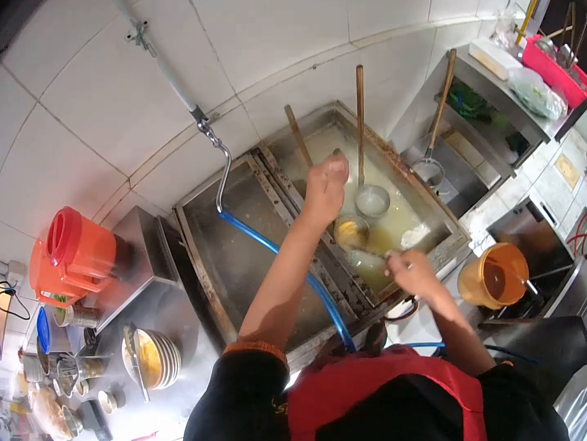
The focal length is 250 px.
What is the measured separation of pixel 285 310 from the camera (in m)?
0.343

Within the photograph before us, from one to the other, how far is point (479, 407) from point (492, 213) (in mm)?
1588

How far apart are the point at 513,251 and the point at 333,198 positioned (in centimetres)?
132.7

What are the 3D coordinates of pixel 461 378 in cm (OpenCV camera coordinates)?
(17.7, 17.4, 18.9)

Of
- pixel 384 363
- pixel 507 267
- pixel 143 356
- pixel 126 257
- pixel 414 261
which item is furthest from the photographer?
pixel 507 267

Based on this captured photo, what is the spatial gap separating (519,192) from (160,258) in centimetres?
217.9

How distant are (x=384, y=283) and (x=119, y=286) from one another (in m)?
0.745

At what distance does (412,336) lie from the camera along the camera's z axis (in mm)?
1136

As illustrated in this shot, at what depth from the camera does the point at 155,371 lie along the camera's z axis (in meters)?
0.508

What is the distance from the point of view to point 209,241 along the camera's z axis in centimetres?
75.2

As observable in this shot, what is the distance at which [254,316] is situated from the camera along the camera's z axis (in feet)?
1.132

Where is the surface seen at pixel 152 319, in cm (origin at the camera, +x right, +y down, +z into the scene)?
(-42.6, 28.0, 61.9)

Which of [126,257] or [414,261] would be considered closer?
[414,261]

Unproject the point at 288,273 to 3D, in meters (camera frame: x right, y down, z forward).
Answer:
(-0.007, 0.074, 0.349)

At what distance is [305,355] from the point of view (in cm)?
52.8

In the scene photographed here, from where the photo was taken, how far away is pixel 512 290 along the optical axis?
84.3cm

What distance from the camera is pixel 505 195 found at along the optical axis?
1299 mm

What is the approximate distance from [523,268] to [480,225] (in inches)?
17.21

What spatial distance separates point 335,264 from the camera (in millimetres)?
584

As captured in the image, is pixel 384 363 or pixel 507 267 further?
pixel 507 267

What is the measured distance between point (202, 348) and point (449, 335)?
0.572m

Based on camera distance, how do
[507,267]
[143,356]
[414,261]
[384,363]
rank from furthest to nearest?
[507,267]
[143,356]
[414,261]
[384,363]
